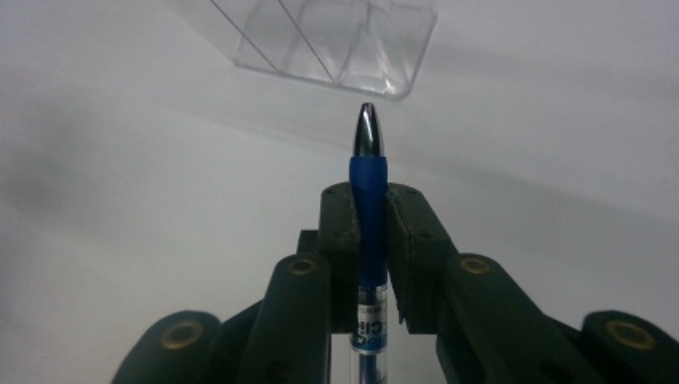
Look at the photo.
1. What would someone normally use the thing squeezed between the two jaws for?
It is normally used for writing or drawing on paper.
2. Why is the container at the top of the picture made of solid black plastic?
The container isn't black; it is clear and see-through.
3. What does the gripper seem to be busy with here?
It is holding a pen between its jaws, with a clear container ahead of it.
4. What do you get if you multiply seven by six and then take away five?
Thirty-seven
5. Estimate how far from the lens the blue pen at <369, 192> is. Report lengths in centimeters.
9.9 centimeters.
